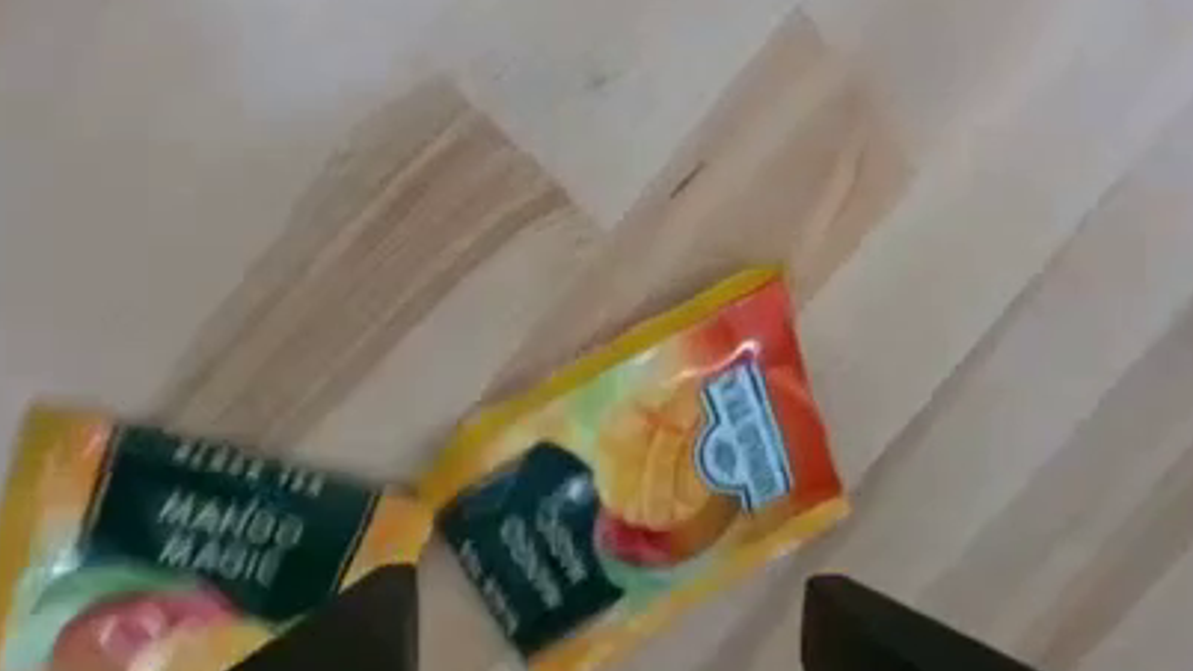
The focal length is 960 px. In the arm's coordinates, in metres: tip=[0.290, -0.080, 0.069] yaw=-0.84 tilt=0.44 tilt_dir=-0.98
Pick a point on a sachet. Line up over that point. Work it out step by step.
Sachet: pixel (651, 482)
Spot straight below the gripper: (424, 412)
Offset right in the image ≈ 0.043 m
Offset up in the image ≈ -0.020 m
Image right, in the arm's axes = (cos(yaw), sin(yaw)) = (cos(-0.84), sin(-0.84)) = (0.667, -0.745)
Image up, in the arm's axes = (-sin(yaw), cos(yaw)) = (0.745, 0.667)
Move = offset right · image right + offset up · image up = 0.043 · (0.667, -0.745) + (-0.020) · (0.745, 0.667) = (0.014, -0.045) m
Target = tip + move = (0.290, -0.080) + (0.014, -0.045) = (0.304, -0.125) m
Distance to move = √(0.014² + (-0.045)²) = 0.047 m
Lined up already (within 0.02 m)? 0.047 ≥ 0.02, so no
